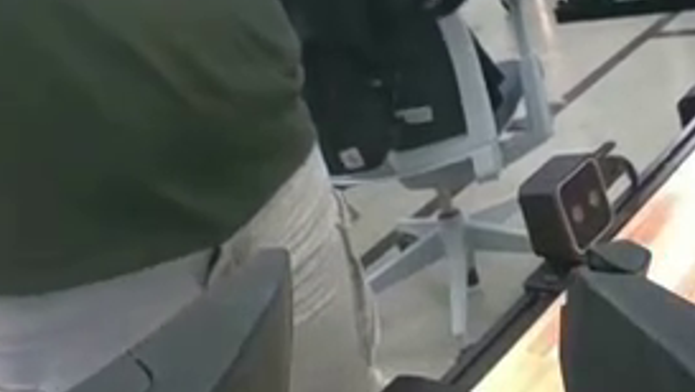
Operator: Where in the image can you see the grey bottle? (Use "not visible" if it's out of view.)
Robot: not visible
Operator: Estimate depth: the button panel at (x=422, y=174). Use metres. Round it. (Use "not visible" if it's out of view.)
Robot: not visible
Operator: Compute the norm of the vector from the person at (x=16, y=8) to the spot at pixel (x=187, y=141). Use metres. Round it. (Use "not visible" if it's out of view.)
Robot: Approx. 0.13 m.
